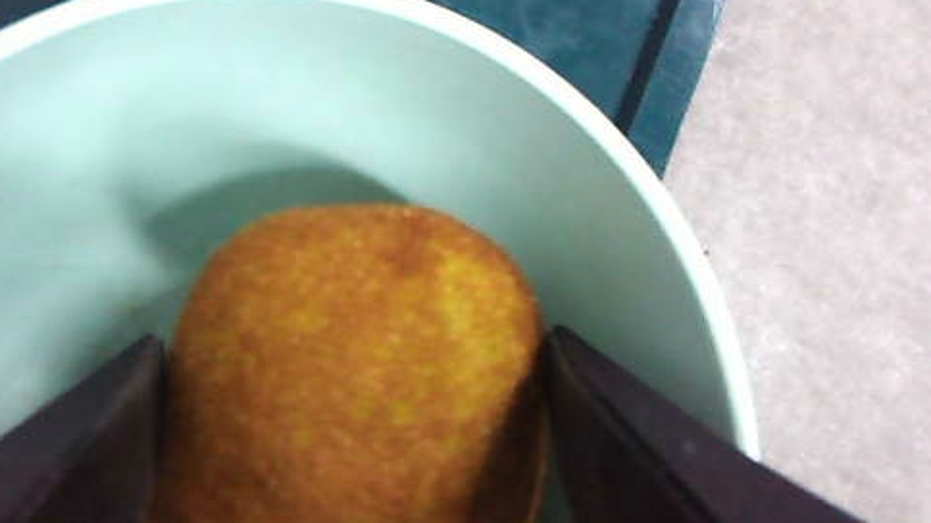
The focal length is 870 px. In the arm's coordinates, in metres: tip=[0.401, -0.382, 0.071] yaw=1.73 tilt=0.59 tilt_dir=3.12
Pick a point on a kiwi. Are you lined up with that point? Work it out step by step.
Kiwi: pixel (343, 408)
Going straight down, the gripper lands at: (363, 357)
Gap right in the image ≈ -0.005 m
Gap up in the image ≈ -0.005 m
Image right, in the arm's axes = (cos(yaw), sin(yaw)) = (cos(1.73), sin(1.73)) = (-0.159, 0.987)
Image up, in the arm's axes = (-sin(yaw), cos(yaw)) = (-0.987, -0.159)
Move = gap right · image right + gap up · image up = -0.005 · (-0.159, 0.987) + (-0.005) · (-0.987, -0.159) = (0.006, -0.004) m
Goal = tip + move = (0.401, -0.382) + (0.006, -0.004) = (0.407, -0.386) m
Length of the move = √(0.006² + (-0.004)²) = 0.007 m
Lined up (within 0.02 m)? 0.007 < 0.02, so yes
